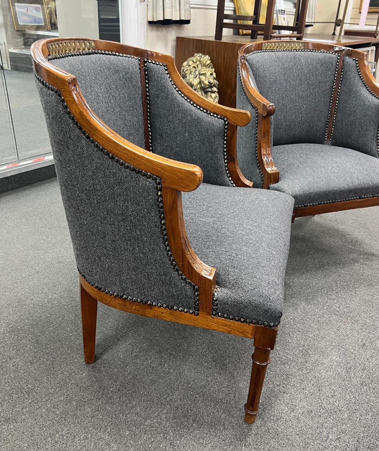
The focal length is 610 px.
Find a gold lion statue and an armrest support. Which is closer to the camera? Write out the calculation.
Gold lion statue: pixel (201, 76), depth: about 302.4 cm
Armrest support: pixel (144, 163), depth: about 129.5 cm
Compare the depths: 129.5 < 302.4
Answer: armrest support
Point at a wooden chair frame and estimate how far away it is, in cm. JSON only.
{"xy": [169, 195], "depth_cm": 131.6}
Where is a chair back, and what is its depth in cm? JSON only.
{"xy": [104, 176], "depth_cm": 134.7}
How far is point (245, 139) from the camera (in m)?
2.12
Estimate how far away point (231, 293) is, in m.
1.40
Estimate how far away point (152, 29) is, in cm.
319.9
